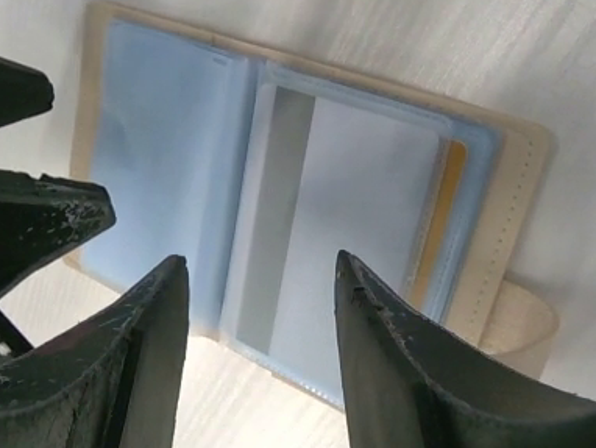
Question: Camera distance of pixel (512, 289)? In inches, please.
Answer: 6.4in

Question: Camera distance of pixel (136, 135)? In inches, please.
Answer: 8.5in

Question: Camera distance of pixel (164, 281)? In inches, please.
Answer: 4.8in

